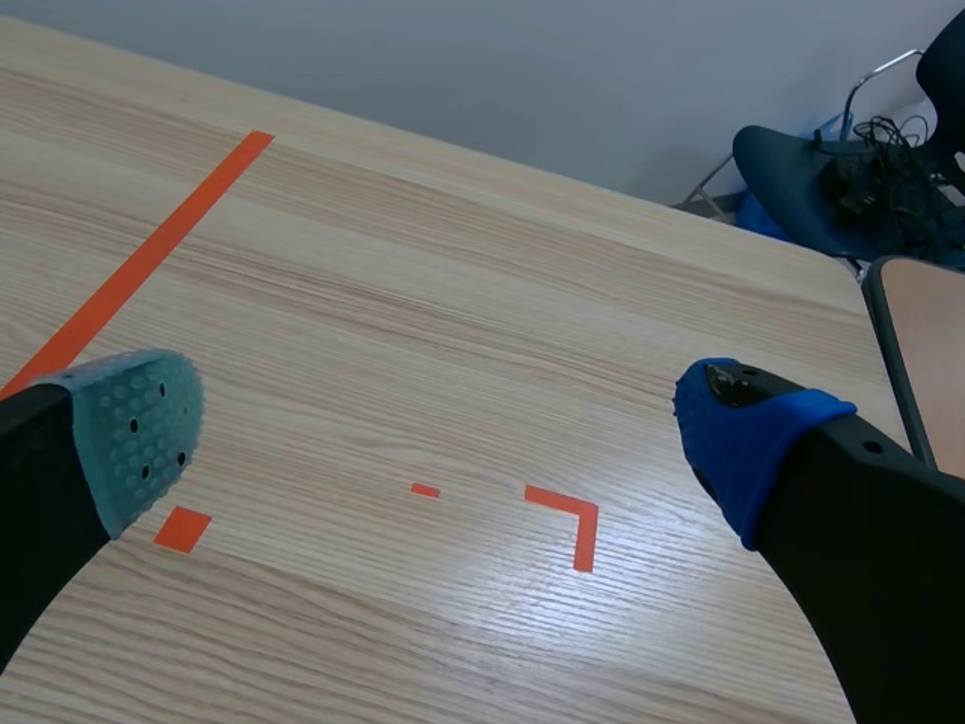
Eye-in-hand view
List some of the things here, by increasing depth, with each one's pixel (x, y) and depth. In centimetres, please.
1. black cable bundle: [885, 187]; 121.9 cm
2. dark blue chair: [781, 171]; 133.8 cm

